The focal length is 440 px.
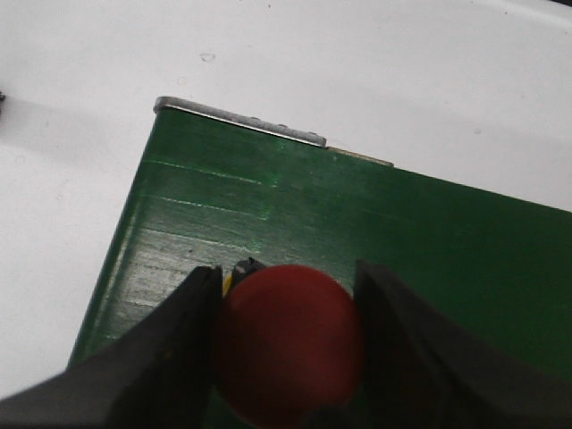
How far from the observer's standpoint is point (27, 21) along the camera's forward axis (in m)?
0.279

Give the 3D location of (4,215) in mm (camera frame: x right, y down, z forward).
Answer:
(-158, 12, 248)

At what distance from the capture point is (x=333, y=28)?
11.74 inches

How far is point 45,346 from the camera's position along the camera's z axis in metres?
0.234

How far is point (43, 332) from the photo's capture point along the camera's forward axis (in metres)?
0.235

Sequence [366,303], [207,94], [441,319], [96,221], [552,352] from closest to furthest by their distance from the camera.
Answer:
[441,319] → [366,303] → [552,352] → [96,221] → [207,94]

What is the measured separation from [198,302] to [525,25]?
0.319 meters

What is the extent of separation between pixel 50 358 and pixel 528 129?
31.8 centimetres

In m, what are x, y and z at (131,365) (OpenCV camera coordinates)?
(-0.025, 0.028, 0.072)

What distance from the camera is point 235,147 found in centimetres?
19.6

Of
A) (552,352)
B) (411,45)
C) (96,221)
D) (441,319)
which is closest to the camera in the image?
(441,319)

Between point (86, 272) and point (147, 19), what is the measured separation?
0.539 feet

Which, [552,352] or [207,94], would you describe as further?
[207,94]

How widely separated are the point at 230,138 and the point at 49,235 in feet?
0.421

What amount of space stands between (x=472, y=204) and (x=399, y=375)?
12.9 centimetres

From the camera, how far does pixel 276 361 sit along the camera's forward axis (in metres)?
0.104

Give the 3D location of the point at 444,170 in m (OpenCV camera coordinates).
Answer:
(0.101, -0.016, 0.282)

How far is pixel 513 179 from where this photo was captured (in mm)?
283

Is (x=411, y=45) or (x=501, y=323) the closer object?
(x=501, y=323)

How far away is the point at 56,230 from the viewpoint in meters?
0.249

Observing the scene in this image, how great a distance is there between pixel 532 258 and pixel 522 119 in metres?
0.134

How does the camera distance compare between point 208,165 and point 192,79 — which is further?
point 192,79

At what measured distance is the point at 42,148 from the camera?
0.851ft
